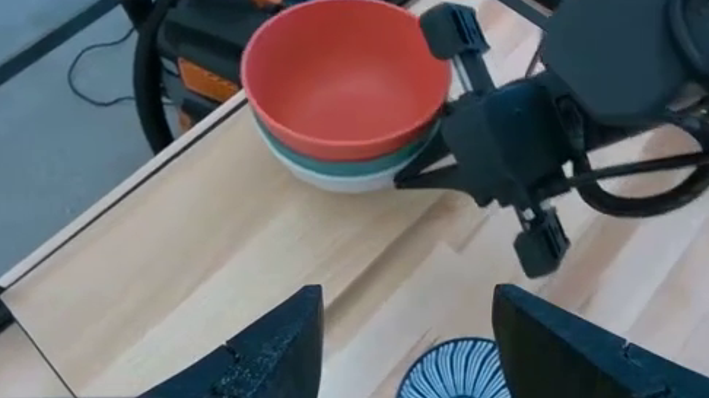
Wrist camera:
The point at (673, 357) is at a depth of 39.4 centimetres.
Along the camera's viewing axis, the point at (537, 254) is 29.1 centimetres out.
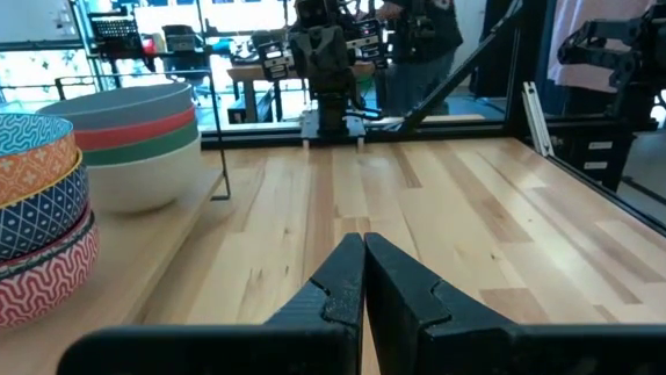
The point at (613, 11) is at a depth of 216.1 centimetres.
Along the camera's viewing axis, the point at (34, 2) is 379.7 centimetres out.
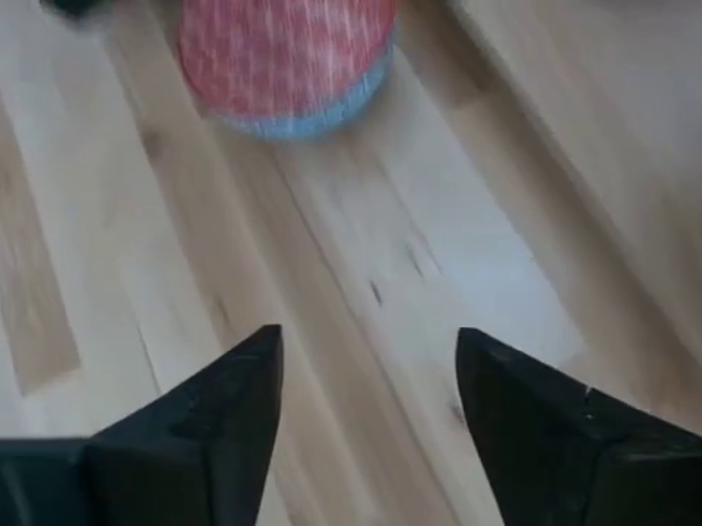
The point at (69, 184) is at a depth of 31.7 centimetres.
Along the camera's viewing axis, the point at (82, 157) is 32.1 centimetres out.
